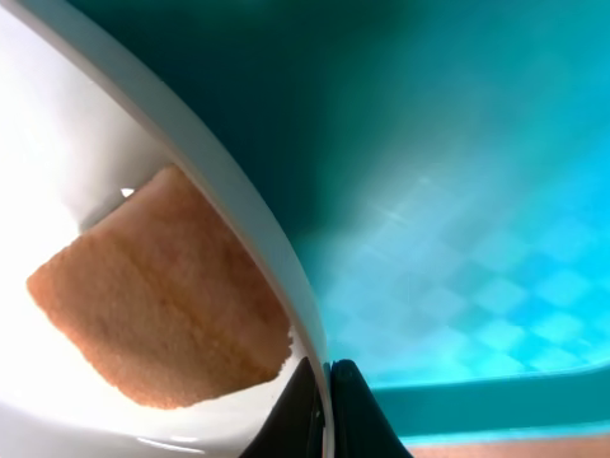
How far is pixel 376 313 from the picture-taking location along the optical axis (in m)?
0.13

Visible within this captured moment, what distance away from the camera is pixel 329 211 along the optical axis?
0.11 metres

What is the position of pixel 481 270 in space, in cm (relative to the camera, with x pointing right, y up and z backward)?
(5.0, -1.2, -11.4)

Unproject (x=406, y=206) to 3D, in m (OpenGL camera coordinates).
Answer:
(0.026, 0.006, -0.105)

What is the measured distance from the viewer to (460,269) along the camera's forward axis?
0.12m

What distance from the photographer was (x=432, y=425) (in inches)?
5.73

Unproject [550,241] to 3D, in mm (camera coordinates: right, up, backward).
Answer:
(66, -3, -106)

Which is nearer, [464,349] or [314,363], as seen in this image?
[314,363]

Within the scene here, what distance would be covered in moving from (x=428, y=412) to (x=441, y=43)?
4.89 inches

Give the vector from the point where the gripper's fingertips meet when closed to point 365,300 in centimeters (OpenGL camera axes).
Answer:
(1.4, 1.2, -3.1)

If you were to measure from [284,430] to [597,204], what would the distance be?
9.2 cm

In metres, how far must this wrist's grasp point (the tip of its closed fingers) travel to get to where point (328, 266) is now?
0.03

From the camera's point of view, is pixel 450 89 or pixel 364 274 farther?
pixel 364 274

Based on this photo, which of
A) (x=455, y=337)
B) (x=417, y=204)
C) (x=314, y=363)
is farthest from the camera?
(x=455, y=337)

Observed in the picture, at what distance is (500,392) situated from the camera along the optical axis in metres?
0.14

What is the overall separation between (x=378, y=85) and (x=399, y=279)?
5.6 centimetres

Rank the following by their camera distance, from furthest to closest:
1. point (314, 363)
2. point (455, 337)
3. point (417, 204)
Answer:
point (455, 337)
point (417, 204)
point (314, 363)

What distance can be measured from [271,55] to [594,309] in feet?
0.38

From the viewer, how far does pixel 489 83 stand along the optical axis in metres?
0.09

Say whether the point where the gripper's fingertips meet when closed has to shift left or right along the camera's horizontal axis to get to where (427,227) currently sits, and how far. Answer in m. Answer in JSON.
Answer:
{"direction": "right", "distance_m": 0.028}

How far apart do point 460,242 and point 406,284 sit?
0.068 feet

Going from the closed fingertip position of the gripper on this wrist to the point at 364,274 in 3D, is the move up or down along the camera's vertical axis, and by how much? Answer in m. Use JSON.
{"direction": "up", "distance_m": 0.021}

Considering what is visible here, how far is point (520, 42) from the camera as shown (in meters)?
0.08

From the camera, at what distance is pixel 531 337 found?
0.13 m

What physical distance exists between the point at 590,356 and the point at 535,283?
1.65 inches

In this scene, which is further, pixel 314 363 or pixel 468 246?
pixel 468 246

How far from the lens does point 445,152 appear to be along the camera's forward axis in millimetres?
95
